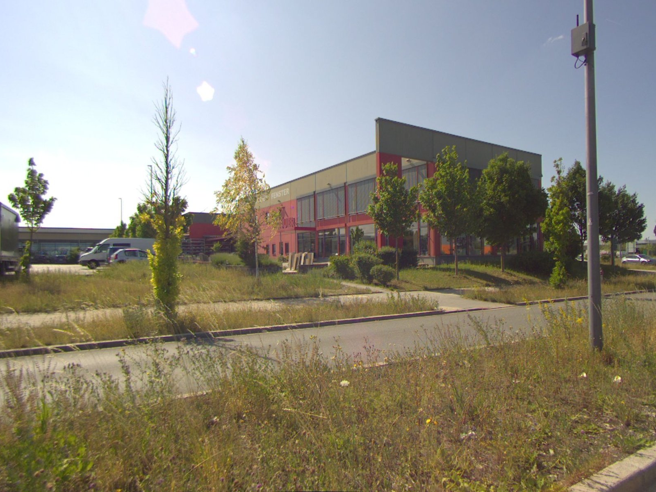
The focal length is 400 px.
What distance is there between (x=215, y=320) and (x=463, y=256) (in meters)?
28.1

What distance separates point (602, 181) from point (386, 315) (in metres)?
41.1

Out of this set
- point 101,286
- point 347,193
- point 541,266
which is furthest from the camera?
point 347,193

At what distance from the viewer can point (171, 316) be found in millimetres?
9268

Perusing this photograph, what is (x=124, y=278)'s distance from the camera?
1674cm

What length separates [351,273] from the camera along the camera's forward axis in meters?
24.3

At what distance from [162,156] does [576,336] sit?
28.8 feet

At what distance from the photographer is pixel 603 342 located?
17.4 feet

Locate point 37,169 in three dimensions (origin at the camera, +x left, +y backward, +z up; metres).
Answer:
(12.27, -16.82, 3.12)

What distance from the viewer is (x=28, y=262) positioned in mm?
18310

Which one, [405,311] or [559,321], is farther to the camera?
[405,311]

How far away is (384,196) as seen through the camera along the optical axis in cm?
2187

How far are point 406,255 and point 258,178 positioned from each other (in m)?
16.1

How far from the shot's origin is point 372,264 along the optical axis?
828 inches

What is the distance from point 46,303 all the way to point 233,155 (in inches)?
357

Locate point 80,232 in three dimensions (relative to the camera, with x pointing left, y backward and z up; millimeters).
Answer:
(48814, -78650, 2592)

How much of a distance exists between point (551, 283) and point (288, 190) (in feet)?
138

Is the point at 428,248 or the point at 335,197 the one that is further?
the point at 335,197

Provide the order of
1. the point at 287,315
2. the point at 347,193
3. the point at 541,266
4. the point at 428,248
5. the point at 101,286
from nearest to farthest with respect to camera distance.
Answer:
the point at 287,315 → the point at 101,286 → the point at 541,266 → the point at 428,248 → the point at 347,193

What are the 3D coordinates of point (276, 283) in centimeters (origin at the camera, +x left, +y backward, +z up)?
(234, -1822, -165)

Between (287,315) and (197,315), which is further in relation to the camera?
(287,315)

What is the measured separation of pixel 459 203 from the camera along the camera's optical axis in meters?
24.4

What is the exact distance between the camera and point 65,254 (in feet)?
254
